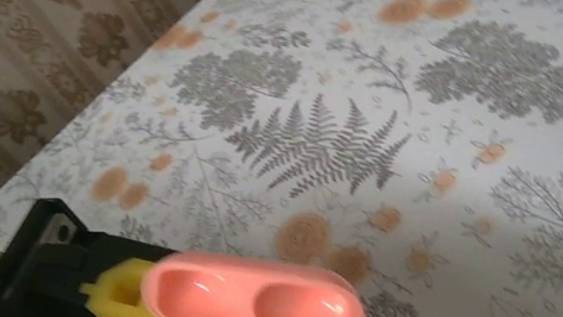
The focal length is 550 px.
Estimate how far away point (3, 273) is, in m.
0.180
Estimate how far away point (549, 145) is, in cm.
32.8
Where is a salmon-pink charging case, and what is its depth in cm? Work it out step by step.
Position in the image: (197, 292)
Opposite edges: (148, 310), (355, 292)
Apparent size = sqrt((355 - 148)^2 + (310 - 292)^2) = 208 px
Actual size: about 5.7 cm
Distance from the camera = focal length * actual size / apparent size = 550 * 5.7 / 208 = 15.1 cm
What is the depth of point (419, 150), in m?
0.370
